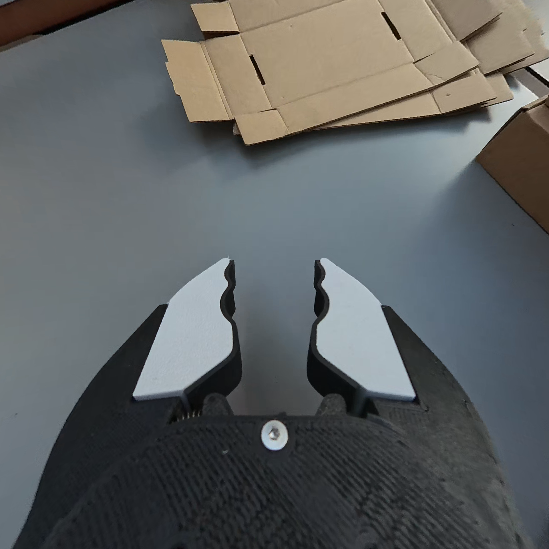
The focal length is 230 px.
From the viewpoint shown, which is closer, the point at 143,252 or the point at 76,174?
the point at 143,252

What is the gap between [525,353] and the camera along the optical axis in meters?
0.152

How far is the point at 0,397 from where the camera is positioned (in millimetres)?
176

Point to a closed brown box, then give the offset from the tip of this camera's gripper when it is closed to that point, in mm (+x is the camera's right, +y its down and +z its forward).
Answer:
(522, 160), offset (185, -77, 27)

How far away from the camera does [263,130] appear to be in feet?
0.678

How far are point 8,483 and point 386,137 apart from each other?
0.400 m

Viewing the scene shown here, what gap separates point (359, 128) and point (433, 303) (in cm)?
17.5

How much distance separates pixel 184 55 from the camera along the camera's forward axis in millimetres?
238

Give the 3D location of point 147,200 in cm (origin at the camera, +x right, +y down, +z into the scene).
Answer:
(-12.2, -7.1, 22.1)

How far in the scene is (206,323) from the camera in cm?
8.3

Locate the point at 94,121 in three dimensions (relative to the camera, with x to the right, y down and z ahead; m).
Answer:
(-0.205, -0.174, 0.262)

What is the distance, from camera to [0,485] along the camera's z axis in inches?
6.20

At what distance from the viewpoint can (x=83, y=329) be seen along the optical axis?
0.613ft

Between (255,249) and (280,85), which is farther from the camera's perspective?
(280,85)

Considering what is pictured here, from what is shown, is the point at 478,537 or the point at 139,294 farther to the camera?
the point at 139,294

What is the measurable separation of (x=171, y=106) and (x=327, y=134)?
0.178 metres

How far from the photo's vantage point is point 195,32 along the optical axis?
295 millimetres

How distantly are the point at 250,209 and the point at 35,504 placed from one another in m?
0.194

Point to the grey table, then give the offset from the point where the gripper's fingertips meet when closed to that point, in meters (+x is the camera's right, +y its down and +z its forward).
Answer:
(119, 178), offset (-0.157, -0.089, 0.088)
